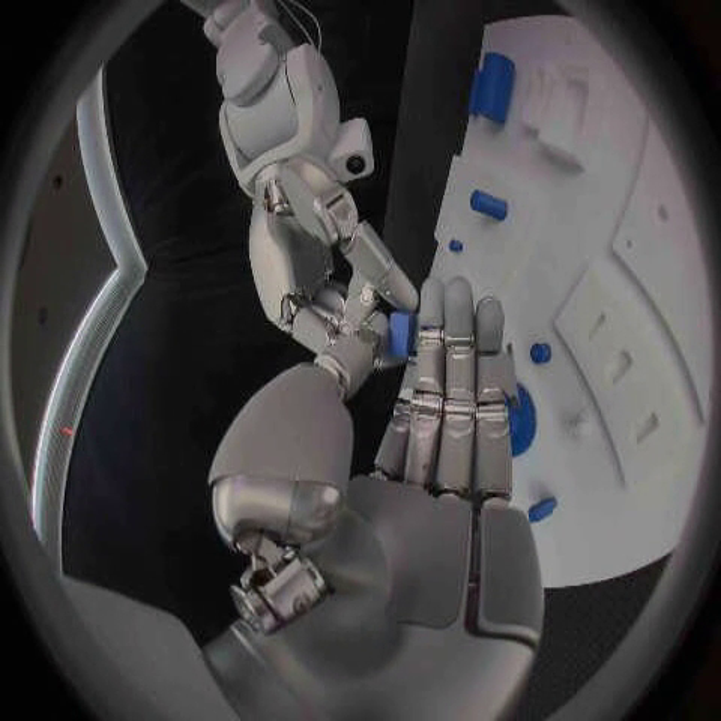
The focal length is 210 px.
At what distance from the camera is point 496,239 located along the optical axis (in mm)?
171

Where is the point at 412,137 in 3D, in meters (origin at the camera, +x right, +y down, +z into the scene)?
(0.107, -0.398, 0.353)

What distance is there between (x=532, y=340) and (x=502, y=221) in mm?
95

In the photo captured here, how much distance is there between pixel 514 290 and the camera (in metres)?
0.17

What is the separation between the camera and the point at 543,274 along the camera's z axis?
0.13 metres

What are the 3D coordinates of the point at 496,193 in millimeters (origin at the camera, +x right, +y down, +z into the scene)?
(134, -136, 158)

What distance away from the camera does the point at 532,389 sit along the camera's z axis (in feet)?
0.50

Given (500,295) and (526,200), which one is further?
(500,295)

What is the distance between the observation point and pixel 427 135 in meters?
0.29

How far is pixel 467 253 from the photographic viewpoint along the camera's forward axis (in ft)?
0.73

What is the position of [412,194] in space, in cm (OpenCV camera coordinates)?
(11.0, -30.4, 41.0)

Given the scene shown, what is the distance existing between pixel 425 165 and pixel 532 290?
1.003 feet

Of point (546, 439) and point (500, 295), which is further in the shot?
point (500, 295)

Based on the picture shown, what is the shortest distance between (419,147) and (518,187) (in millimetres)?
293

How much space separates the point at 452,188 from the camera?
0.747ft

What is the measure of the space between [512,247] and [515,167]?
0.07 meters

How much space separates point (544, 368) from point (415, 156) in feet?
1.39

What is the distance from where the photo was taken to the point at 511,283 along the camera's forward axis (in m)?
0.17

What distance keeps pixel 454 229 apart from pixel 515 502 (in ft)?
0.90

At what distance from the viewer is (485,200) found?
14.3 cm
